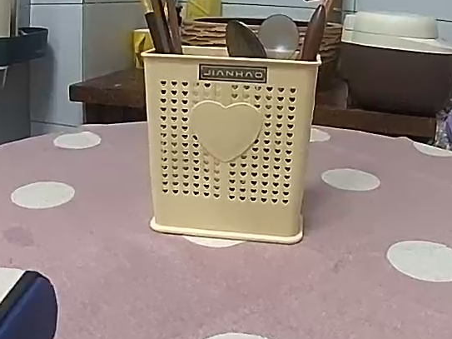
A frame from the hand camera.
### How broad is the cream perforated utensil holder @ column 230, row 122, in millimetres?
130 millimetres

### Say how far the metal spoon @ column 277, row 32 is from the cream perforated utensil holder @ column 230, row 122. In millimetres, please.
97 millimetres

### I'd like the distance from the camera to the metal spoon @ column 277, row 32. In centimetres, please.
44.6 centimetres

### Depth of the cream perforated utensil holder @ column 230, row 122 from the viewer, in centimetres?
40.7 centimetres

